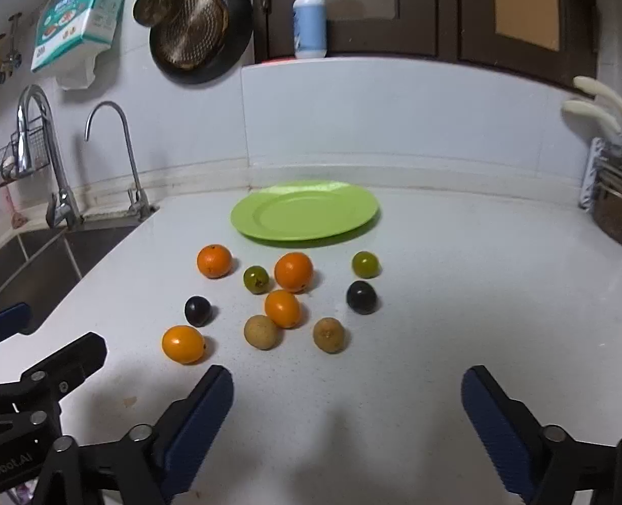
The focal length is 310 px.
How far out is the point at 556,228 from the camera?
413 mm

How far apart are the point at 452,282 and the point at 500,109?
39.5 centimetres

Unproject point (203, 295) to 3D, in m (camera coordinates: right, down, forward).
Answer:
(-0.119, 0.044, 0.326)

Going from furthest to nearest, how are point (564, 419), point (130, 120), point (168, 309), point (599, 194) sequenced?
point (130, 120)
point (599, 194)
point (168, 309)
point (564, 419)

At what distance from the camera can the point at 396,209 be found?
0.485m

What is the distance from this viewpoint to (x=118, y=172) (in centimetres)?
66.3

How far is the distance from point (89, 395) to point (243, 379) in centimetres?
15.5

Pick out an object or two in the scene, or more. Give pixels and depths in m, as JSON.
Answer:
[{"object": "green plate", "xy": [305, 210], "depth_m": 0.488}]

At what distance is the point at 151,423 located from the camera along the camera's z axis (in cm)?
19.1

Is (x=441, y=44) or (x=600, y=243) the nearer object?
(x=600, y=243)

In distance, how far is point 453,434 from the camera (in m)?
0.167

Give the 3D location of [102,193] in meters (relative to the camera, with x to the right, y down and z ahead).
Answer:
(-0.555, -0.166, 0.686)

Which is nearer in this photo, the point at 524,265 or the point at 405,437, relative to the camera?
the point at 405,437

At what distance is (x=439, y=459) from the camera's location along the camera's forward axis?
0.154 m

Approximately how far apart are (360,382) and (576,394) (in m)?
0.186

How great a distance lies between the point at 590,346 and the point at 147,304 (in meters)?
0.473

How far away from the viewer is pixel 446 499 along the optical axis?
12.9cm

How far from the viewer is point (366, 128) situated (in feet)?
1.771
